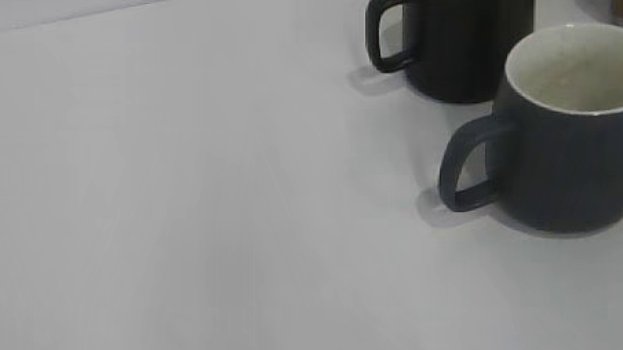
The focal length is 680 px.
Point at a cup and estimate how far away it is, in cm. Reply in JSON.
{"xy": [467, 10], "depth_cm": 41.6}
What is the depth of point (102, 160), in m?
0.47
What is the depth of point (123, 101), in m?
0.51
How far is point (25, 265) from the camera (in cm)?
40.6
